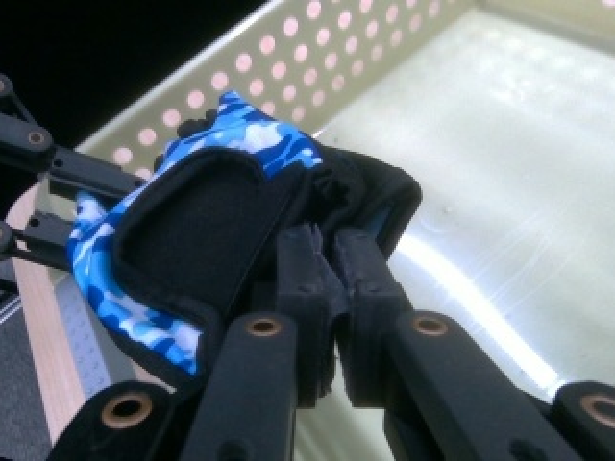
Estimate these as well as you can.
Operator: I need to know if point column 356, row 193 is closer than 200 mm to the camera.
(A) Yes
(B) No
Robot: (A)
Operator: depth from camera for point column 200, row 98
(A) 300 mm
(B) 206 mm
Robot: (B)
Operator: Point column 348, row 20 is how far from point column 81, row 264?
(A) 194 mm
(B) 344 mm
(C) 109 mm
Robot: (A)
